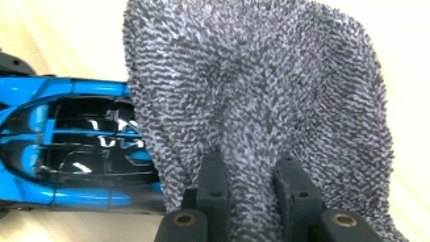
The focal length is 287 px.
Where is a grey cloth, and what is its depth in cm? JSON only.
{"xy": [259, 125], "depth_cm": 9.7}
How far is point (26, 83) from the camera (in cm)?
13.8
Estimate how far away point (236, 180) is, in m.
0.090
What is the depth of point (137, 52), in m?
0.093
